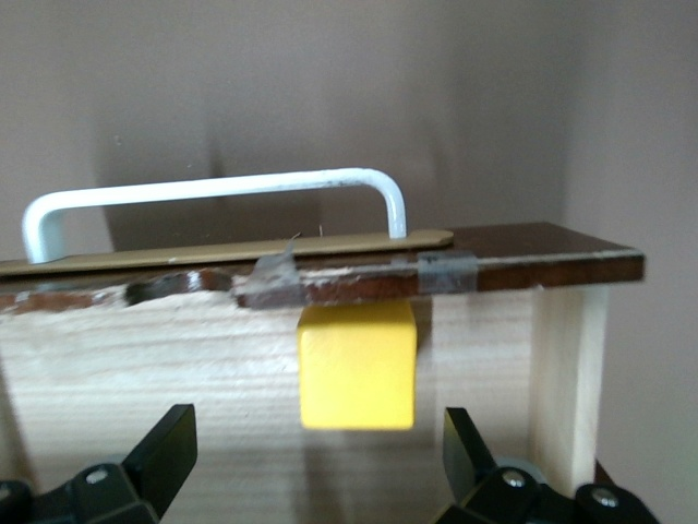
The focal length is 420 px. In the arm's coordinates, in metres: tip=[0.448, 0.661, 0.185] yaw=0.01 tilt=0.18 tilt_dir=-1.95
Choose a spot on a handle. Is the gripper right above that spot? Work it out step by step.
Handle: pixel (41, 229)
Spot straight below the gripper: (330, 383)
Error right in the image ≈ -0.127 m
Error up in the image ≈ 0.067 m
Image right, in the arm's axes = (cos(yaw), sin(yaw)) = (cos(0.01), sin(0.01)) = (1.000, 0.010)
Image up, in the arm's axes = (-sin(yaw), cos(yaw)) = (-0.010, 1.000)
Move = error right * image right + error up * image up = -0.127 * (1.000, 0.010) + 0.067 * (-0.010, 1.000) = (-0.128, 0.066) m
New position = tip + move = (0.448, 0.661) + (-0.128, 0.066) = (0.320, 0.727) m
Distance to move = sqrt((-0.128)^2 + 0.066^2) = 0.144 m
Lined up (within 0.02 m)? 0.144 >= 0.02, so no
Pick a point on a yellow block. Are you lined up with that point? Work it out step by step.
Yellow block: pixel (357, 349)
Spot straight below the gripper: (330, 383)
Error right in the image ≈ 0.012 m
Error up in the image ≈ 0.017 m
Image right, in the arm's axes = (cos(yaw), sin(yaw)) = (cos(0.01), sin(0.01)) = (1.000, 0.010)
Image up, in the arm's axes = (-sin(yaw), cos(yaw)) = (-0.010, 1.000)
Move = error right * image right + error up * image up = 0.012 * (1.000, 0.010) + 0.017 * (-0.010, 1.000) = (0.012, 0.017) m
New position = tip + move = (0.448, 0.661) + (0.012, 0.017) = (0.460, 0.678) m
Distance to move = sqrt(0.012^2 + 0.017^2) = 0.021 m
Lined up (within 0.02 m)? 0.021 >= 0.02, so no
